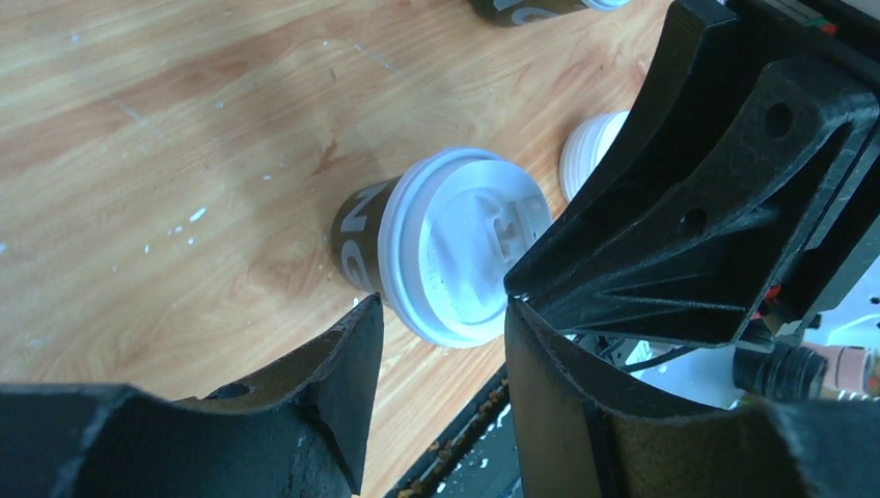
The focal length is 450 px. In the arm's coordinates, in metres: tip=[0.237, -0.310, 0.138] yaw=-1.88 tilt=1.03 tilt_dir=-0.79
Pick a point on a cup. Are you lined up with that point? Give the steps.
Cup: pixel (432, 230)
Where the gripper would land if lowered vertically: (304, 278)
Error right in the image ~ 0.013 m
Error up in the image ~ 0.026 m
Image right, in the arm's axes = (cos(yaw), sin(yaw)) = (cos(-1.88), sin(-1.88)) = (-0.304, -0.953)
Image up, in the arm's axes = (-sin(yaw), cos(yaw)) = (0.953, -0.304)
Move = error right * image right + error up * image up = 0.013 * (-0.304, -0.953) + 0.026 * (0.953, -0.304) = (0.021, -0.020) m
New position = tip + move = (0.237, -0.310) + (0.021, -0.020) = (0.258, -0.330) m
Distance to move = sqrt(0.021**2 + (-0.020)**2) = 0.029 m
Lined up (within 0.02 m)? 0.029 >= 0.02, so no
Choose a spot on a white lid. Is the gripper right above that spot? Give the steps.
White lid: pixel (590, 139)
Where the gripper would land if lowered vertically: (304, 278)
Error right in the image ~ 0.215 m
Error up in the image ~ 0.105 m
Image right, in the arm's axes = (cos(yaw), sin(yaw)) = (cos(-1.88), sin(-1.88)) = (-0.304, -0.953)
Image up, in the arm's axes = (-sin(yaw), cos(yaw)) = (0.953, -0.304)
Move = error right * image right + error up * image up = 0.215 * (-0.304, -0.953) + 0.105 * (0.953, -0.304) = (0.035, -0.237) m
New position = tip + move = (0.237, -0.310) + (0.035, -0.237) = (0.272, -0.547) m
Distance to move = sqrt(0.035**2 + (-0.237)**2) = 0.240 m
Lined up (within 0.02 m)? 0.240 >= 0.02, so no
